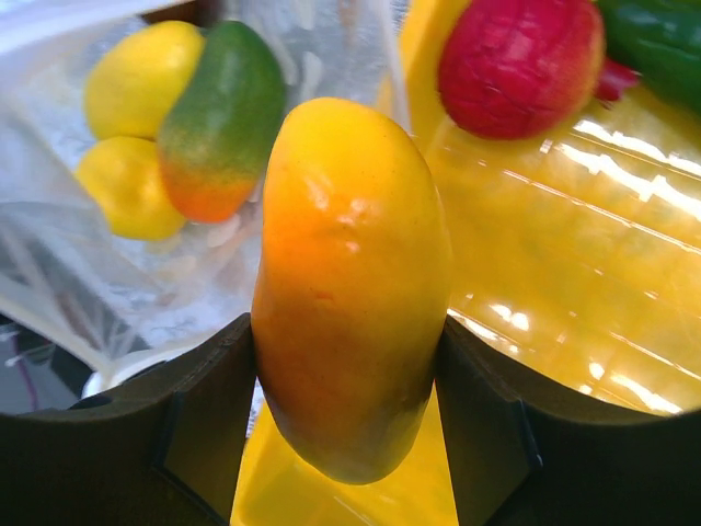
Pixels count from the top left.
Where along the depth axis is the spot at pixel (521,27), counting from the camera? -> 15.8 cm
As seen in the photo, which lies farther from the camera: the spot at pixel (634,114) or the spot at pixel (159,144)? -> the spot at pixel (159,144)
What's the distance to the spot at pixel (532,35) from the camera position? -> 15.8 cm
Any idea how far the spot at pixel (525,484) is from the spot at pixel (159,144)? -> 25.6 cm
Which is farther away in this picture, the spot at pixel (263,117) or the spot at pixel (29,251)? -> the spot at pixel (29,251)
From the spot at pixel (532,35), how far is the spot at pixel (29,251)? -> 48.1 cm
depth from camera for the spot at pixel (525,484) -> 7.1 cm
